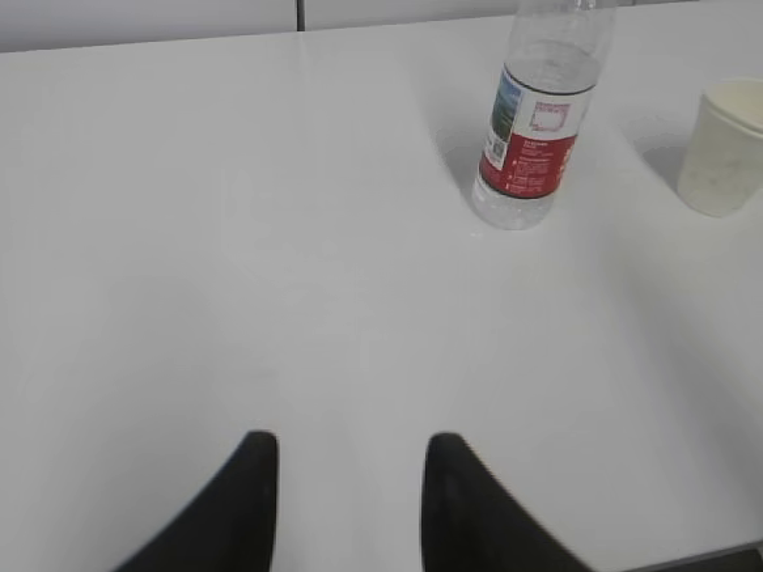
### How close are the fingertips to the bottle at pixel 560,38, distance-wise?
roughly 0.345 meters

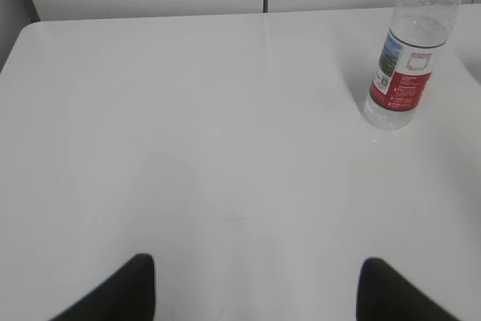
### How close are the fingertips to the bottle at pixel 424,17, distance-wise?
roughly 0.357 meters

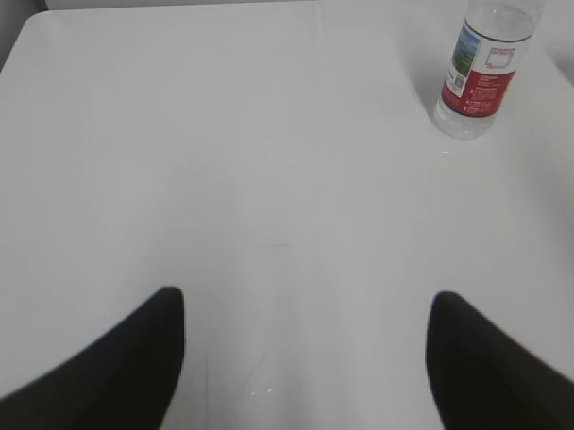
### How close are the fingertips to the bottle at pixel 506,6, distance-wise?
roughly 0.357 meters

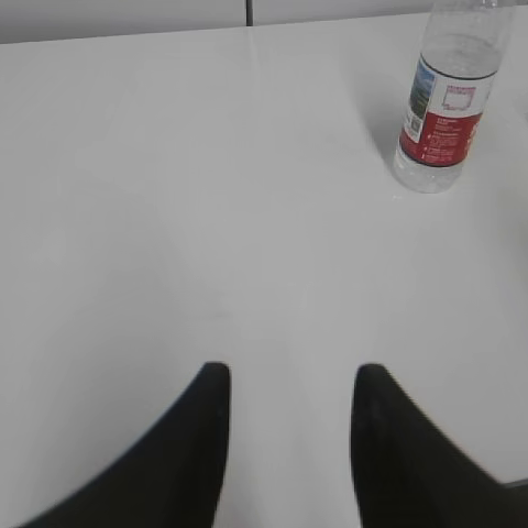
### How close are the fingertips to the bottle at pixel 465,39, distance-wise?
roughly 0.344 meters

